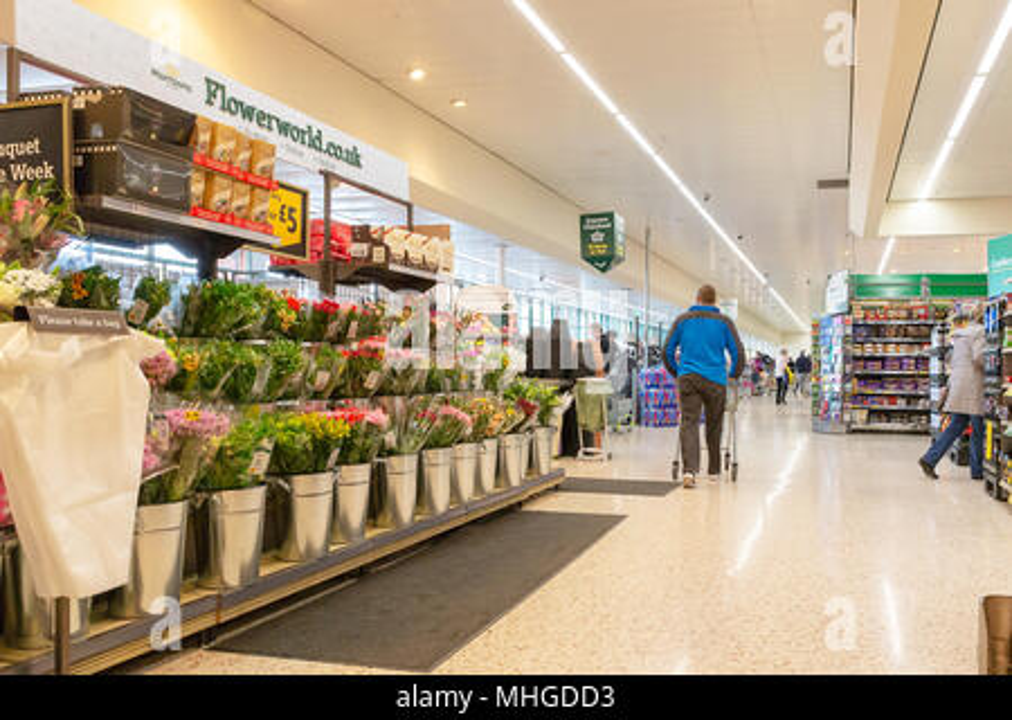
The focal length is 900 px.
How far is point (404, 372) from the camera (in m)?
4.68
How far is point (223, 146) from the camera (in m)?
3.75
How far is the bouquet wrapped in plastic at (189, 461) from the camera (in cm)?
291.0
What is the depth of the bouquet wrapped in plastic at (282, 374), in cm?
368.6
